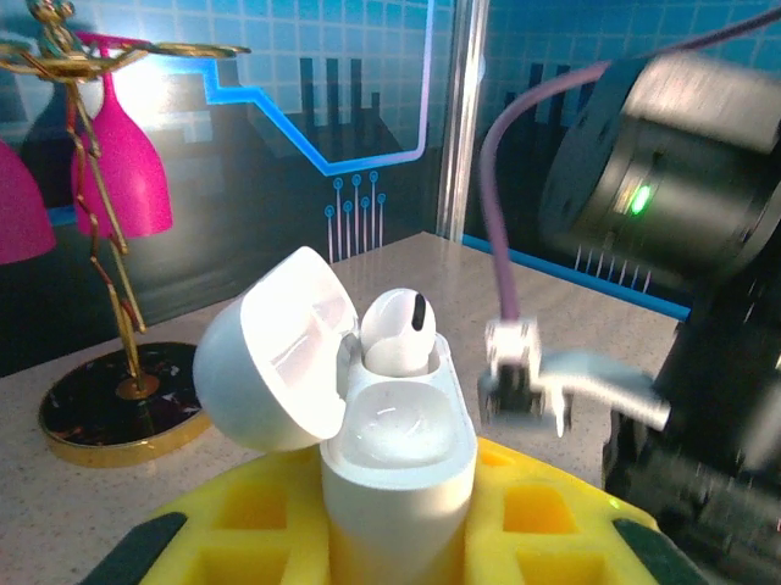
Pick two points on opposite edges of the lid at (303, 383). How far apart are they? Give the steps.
Real size ≈ 2.2 cm
Opposite edges: (235, 301), (340, 428)
Size in pixels = √((340 − 235)² + (428 − 301)²) = 165 px
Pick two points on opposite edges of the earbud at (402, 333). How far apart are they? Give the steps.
Real size ≈ 1.4 cm
Opposite edges: (360, 333), (436, 333)
Size in pixels = 436 − 360 = 76 px
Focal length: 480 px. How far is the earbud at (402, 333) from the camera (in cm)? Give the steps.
Distance = focal length × real size / size in pixels = 480 × 1.4 / 76 = 8.8 cm
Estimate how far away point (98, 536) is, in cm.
32.4
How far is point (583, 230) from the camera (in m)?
0.15
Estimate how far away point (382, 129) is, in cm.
74.0
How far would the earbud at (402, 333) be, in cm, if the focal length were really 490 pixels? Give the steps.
Distance = focal length × real size / size in pixels = 490 × 1.4 / 76 = 9.0 cm
